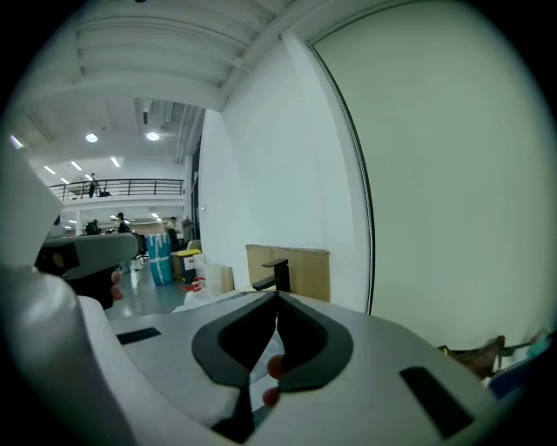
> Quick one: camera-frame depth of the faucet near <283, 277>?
Roughly 47.9cm from the viewpoint.
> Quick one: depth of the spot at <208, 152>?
Roughly 179.0cm from the viewpoint.
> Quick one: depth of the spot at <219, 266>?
Roughly 124.5cm from the viewpoint.
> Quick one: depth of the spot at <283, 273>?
Roughly 48.0cm from the viewpoint.
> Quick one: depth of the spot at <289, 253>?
Roughly 57.0cm from the viewpoint.
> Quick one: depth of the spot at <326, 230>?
Roughly 44.9cm from the viewpoint.
